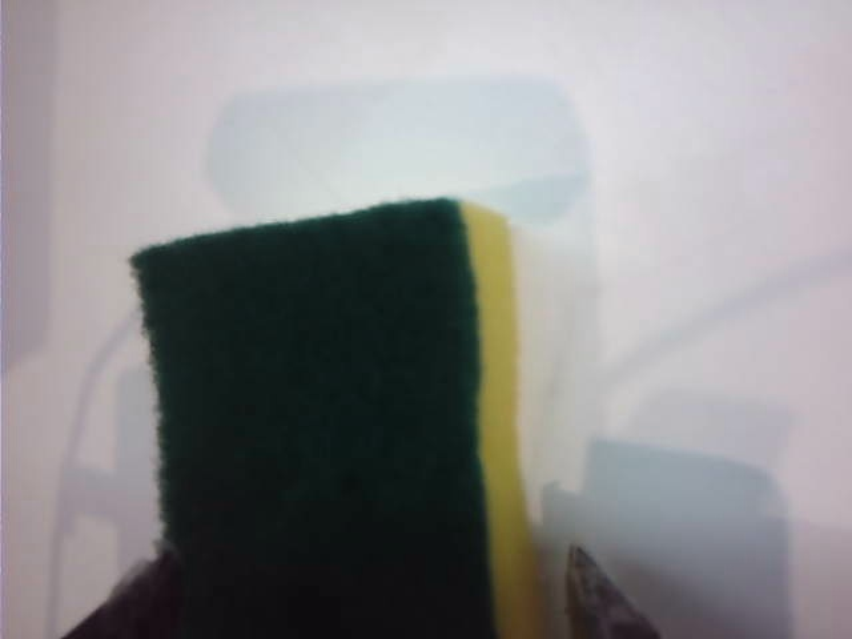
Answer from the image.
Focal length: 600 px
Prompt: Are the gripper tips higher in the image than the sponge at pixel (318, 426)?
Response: No

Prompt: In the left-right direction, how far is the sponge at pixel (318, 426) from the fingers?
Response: Left: 1.3 cm

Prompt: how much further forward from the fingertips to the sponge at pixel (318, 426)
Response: 2.5 cm

